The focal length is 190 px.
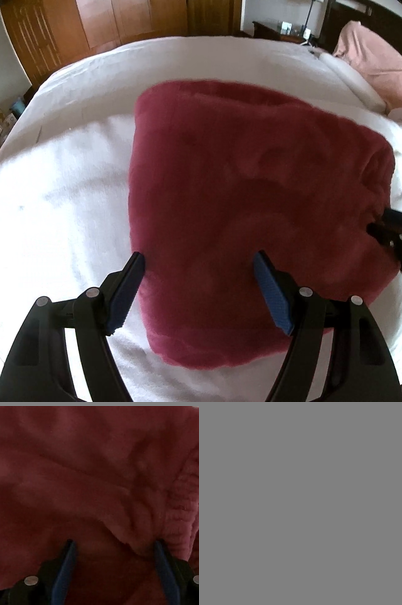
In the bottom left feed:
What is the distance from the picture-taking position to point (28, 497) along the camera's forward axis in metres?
0.15

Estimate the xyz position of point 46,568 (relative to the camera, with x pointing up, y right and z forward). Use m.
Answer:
(-0.033, -0.028, 0.095)

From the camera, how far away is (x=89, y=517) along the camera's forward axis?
13.9 cm

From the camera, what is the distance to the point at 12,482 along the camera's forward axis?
5.82 inches

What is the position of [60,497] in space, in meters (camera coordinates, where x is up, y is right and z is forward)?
(0.006, -0.030, 0.142)

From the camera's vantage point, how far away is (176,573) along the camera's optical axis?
0.09 meters

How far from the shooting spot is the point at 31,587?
0.250 ft

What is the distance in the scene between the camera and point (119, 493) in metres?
0.14

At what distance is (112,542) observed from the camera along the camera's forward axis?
5.38 inches

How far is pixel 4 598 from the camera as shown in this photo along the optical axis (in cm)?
7.5

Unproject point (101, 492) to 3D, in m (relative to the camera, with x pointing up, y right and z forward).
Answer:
(0.009, 0.001, 0.138)

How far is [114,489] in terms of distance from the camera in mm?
138
